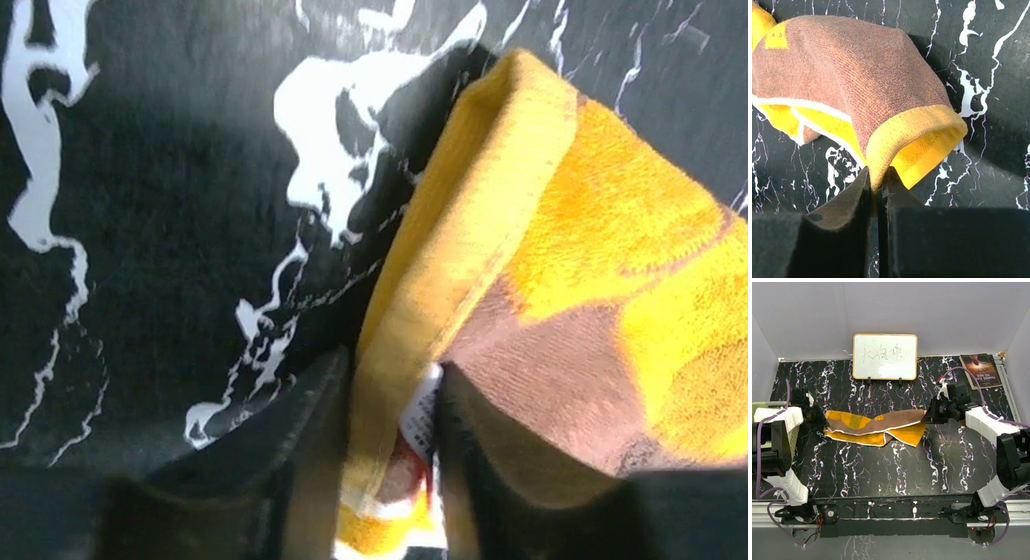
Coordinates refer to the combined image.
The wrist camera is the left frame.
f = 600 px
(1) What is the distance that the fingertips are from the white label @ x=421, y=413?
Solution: It measures 0.021 m.
